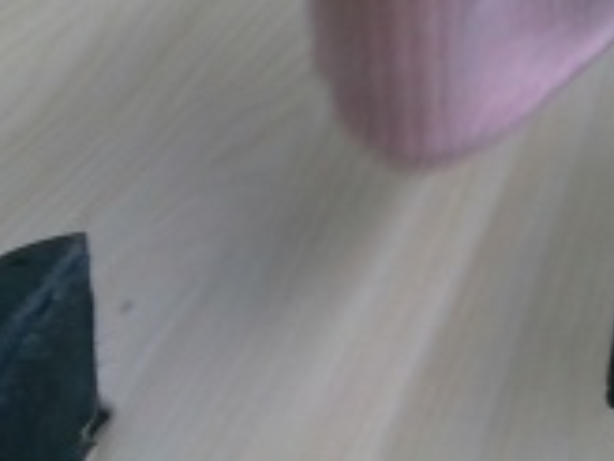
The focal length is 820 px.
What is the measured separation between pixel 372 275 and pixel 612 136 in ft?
0.573

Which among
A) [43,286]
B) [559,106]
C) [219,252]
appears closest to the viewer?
[43,286]

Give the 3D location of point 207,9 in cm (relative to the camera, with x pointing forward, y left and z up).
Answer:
(45.8, 5.6, 12.5)

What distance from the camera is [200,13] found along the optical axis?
456 mm

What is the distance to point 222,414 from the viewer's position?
0.926 feet

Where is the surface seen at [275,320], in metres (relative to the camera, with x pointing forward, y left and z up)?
(0.314, 0.012, -0.035)

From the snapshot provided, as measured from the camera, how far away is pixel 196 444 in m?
0.273

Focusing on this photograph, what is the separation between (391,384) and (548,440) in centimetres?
5.9

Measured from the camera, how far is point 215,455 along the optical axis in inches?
10.69

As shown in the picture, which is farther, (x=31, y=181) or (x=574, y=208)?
(x=574, y=208)

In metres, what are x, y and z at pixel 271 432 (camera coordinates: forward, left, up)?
(0.281, 0.012, -0.070)

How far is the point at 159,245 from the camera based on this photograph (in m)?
0.331

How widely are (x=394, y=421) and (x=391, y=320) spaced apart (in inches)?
1.78

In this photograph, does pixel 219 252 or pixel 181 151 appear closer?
pixel 219 252

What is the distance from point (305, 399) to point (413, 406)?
0.131 ft

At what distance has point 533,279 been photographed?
35.0 centimetres

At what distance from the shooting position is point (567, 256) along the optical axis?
362 millimetres

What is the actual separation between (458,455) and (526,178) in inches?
6.30

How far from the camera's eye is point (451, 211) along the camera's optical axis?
0.371m

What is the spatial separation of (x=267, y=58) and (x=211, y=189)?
106mm

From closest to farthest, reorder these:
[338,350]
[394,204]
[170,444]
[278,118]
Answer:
1. [170,444]
2. [338,350]
3. [394,204]
4. [278,118]

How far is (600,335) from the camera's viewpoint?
333mm
